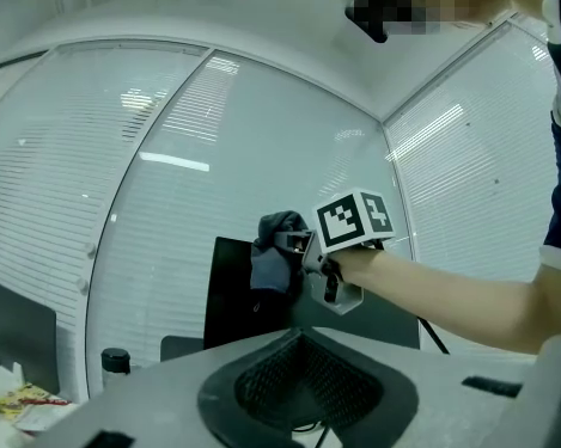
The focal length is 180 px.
Say the depth of point [200, 257].
approx. 0.488 m
Say the depth of point [386, 98].
approx. 1.186 m
Say the depth of point [225, 195].
approx. 0.580 m
Say the depth of point [243, 93].
approx. 0.786 m
Say the depth of point [354, 109].
approx. 1.137 m
